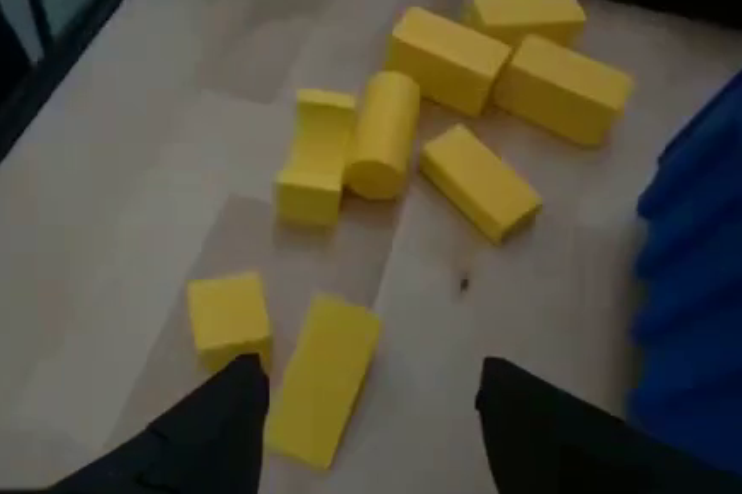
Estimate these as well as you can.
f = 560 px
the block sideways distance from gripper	0.9 centimeters to the left
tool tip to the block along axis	9.9 centimeters
